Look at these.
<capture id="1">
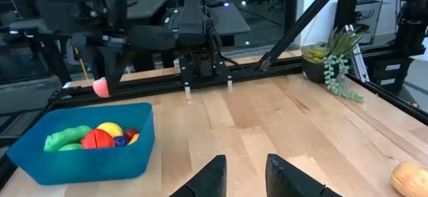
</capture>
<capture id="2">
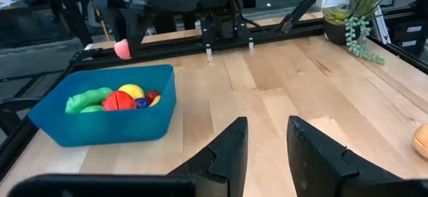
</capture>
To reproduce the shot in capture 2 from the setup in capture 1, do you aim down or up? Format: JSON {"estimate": "down"}
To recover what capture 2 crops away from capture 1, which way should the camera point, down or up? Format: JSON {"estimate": "up"}
